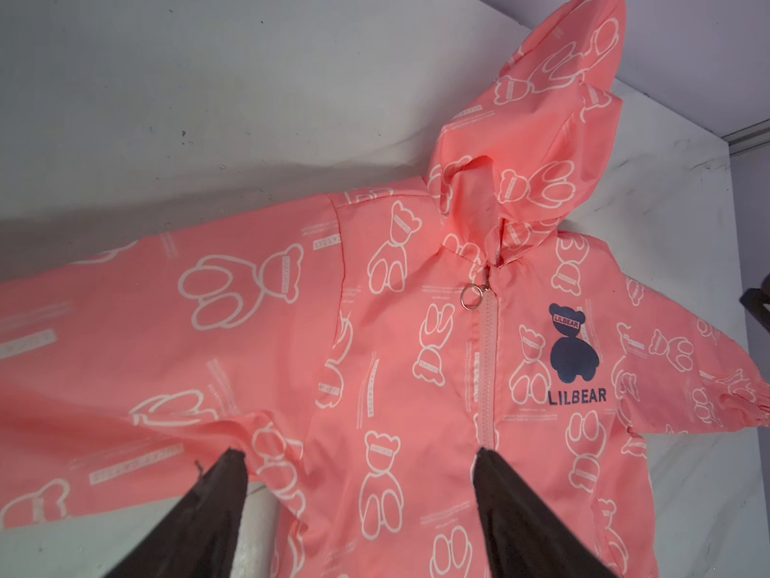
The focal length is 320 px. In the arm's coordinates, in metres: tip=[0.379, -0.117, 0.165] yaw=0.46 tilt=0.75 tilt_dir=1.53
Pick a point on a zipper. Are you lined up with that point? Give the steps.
Zipper: pixel (487, 370)
Spot straight below the gripper: (294, 404)
Error right in the picture ~ 0.178 m
Error up in the picture ~ 0.011 m
Picture right, in the arm's axes = (cos(yaw), sin(yaw)) = (cos(0.46), sin(0.46)) = (0.896, 0.444)
Picture up, in the arm's axes = (-sin(yaw), cos(yaw)) = (-0.444, 0.896)
Move = error right * picture right + error up * picture up = 0.178 * (0.896, 0.444) + 0.011 * (-0.444, 0.896) = (0.155, 0.089) m
Target = tip + move = (0.379, -0.117) + (0.155, 0.089) = (0.534, -0.028) m
Distance to move = sqrt(0.155**2 + 0.089**2) = 0.179 m
Lined up (within 0.02 m)? 0.179 >= 0.02, so no
